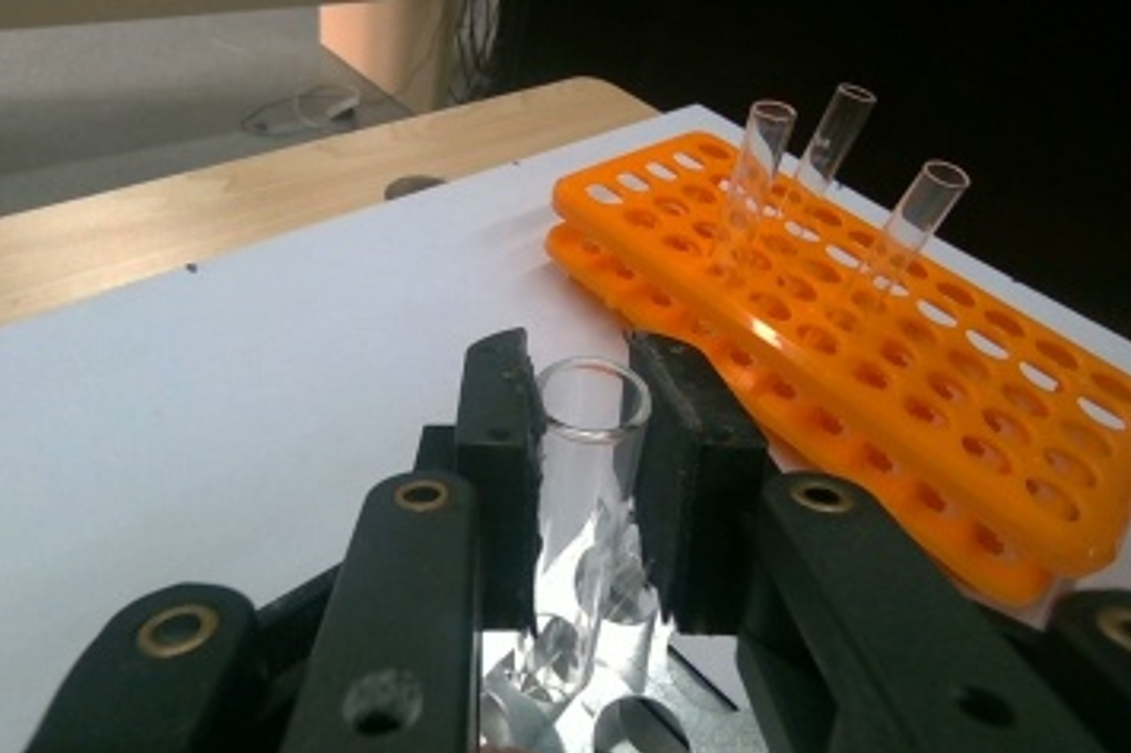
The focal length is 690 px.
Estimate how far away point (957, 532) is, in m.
0.243
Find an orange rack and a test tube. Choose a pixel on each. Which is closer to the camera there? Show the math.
Orange rack: at (926, 392), depth ≈ 25.0 cm
Test tube: at (595, 392), depth ≈ 9.1 cm
Comparison: 9.1 < 25.0
Closer: test tube
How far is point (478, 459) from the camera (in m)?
0.079
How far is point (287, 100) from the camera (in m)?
1.807
